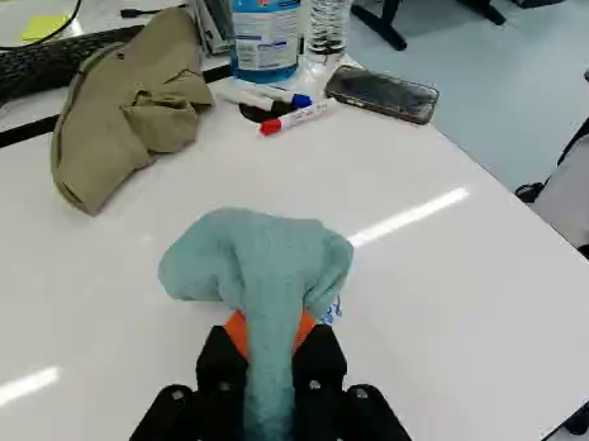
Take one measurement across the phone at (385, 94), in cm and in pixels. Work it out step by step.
True size ≈ 15.8 cm
Endpoints: (331, 79), (433, 108)
Size in pixels = sqrt((433 - 331)^2 + (108 - 79)^2) = 106 px
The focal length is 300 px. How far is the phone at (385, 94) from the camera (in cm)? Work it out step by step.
Distance = focal length * true size / size in pixels = 300 * 15.8 / 106 = 44.7 cm
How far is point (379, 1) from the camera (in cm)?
214.5
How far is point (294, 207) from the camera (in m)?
0.366
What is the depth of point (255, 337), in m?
0.126
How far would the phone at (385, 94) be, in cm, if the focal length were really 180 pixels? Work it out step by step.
Distance = focal length * true size / size in pixels = 180 * 15.8 / 106 = 26.8 cm
